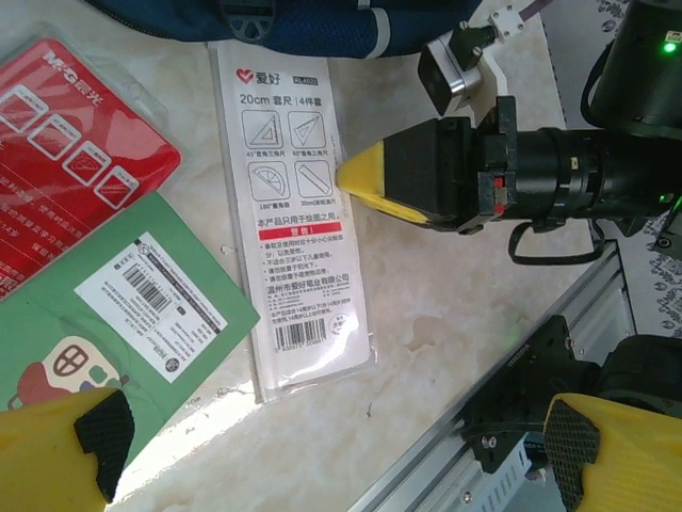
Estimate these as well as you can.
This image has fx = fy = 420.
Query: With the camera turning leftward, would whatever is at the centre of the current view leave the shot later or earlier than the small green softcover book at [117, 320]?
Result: Earlier
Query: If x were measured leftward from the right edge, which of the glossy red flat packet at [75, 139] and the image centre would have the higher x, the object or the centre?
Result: The object
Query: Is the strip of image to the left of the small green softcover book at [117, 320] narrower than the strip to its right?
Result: Yes
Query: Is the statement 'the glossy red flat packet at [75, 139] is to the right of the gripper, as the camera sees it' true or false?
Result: False
